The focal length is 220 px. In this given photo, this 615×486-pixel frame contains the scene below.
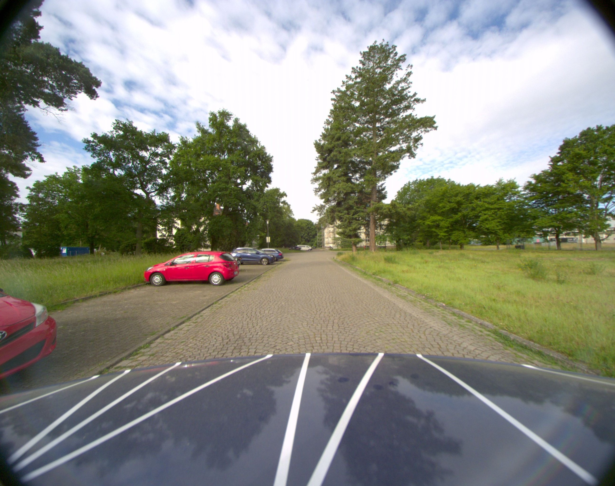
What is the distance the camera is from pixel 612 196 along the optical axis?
18.8 metres

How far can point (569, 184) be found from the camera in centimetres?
1857

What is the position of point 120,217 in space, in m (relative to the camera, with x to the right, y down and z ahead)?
(-21.90, -3.20, 25.07)

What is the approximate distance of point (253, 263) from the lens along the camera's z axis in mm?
19648

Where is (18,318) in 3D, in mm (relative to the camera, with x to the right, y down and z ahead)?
(-3971, 998, 2953)

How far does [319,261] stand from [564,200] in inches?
1051

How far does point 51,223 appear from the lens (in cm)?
3609

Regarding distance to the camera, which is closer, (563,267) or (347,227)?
(563,267)

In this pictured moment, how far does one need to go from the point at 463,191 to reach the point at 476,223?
528 cm

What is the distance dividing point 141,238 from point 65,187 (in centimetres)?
2243

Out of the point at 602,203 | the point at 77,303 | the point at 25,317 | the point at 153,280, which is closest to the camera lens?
the point at 25,317

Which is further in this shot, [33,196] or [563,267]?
[33,196]

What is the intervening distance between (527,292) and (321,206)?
1222 inches

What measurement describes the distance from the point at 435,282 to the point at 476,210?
2993 centimetres

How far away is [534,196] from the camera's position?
956 inches

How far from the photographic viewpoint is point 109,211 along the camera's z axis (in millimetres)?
29909

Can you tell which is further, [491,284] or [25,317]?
[491,284]

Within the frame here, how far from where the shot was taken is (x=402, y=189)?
185 feet

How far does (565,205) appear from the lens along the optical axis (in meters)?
20.2

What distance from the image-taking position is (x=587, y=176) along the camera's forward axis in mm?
18063

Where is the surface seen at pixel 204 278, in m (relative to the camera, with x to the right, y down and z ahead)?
(-4.44, 1.40, 9.17)

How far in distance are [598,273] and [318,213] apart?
28920 millimetres

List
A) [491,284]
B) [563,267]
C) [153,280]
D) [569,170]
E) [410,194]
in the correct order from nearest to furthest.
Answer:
[491,284]
[153,280]
[563,267]
[569,170]
[410,194]
